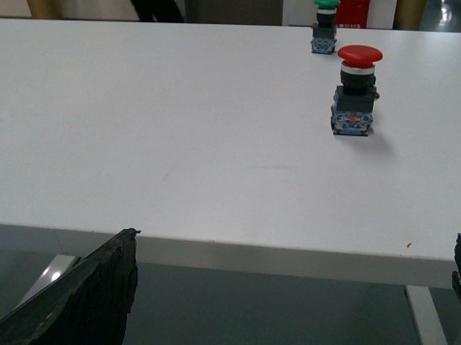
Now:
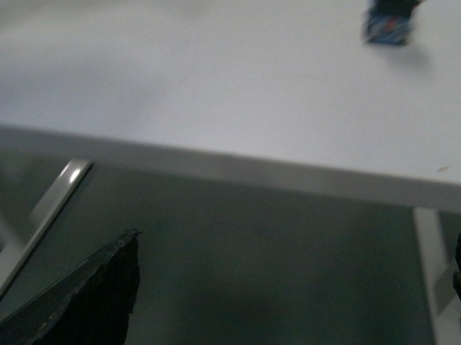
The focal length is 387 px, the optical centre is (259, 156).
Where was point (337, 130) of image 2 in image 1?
[309, 216]
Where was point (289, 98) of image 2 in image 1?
[263, 188]
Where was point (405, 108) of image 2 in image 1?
[371, 192]
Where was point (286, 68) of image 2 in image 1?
[260, 160]
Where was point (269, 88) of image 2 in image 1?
[245, 179]
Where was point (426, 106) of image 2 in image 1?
[390, 189]
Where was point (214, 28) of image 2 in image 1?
[194, 127]
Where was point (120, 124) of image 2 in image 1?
[104, 219]
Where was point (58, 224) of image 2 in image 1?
hidden
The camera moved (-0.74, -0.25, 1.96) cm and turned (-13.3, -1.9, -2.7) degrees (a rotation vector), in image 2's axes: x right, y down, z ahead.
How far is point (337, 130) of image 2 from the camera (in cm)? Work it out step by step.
In image 1: (309, 216)
Lens distortion: small
With the camera's turn undone = (309, 216) rotated by (13.3, 1.9, 2.7) degrees = (321, 128)
Parallax in x = 321 − 337 = -16 px
Pixels from centre = 321 − 259 = 62 px
Depth = (focal length × move right − pixels from centre × move ahead) ÷ parallax = (387 × (-0.74) − 62 × 1.96) ÷ (-16) = (-286.38 − 121.52) ÷ (-16) = -407.9 ÷ (-16) = 25.5 cm
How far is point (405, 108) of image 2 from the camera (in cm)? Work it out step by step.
In image 1: (371, 192)
Lens distortion: small
With the camera's turn undone = (371, 192) rotated by (13.3, 1.9, 2.7) degrees = (386, 107)
Parallax in x = 386 − 405 = -19 px
Pixels from centre = 386 − 259 = 127 px
Depth = (focal length × move right − pixels from centre × move ahead) ÷ parallax = (387 × (-0.74) − 127 × 1.96) ÷ (-19) = (-286.38 − 248.92) ÷ (-19) = -535.3 ÷ (-19) = 28.2 cm
